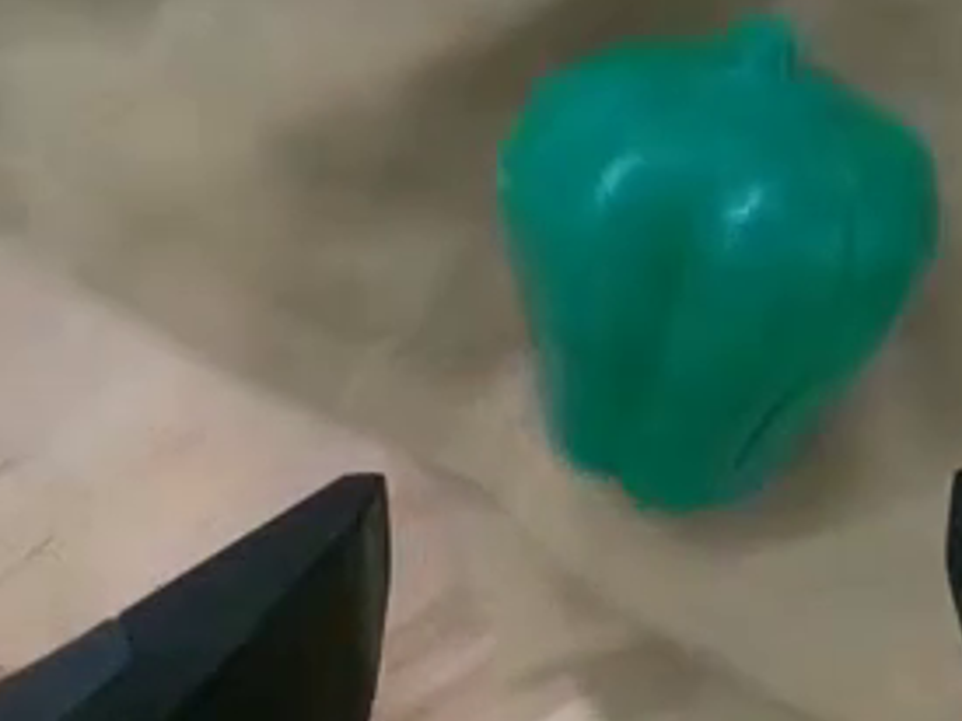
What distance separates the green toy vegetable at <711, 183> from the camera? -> 11cm
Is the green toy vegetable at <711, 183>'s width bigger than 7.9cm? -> No
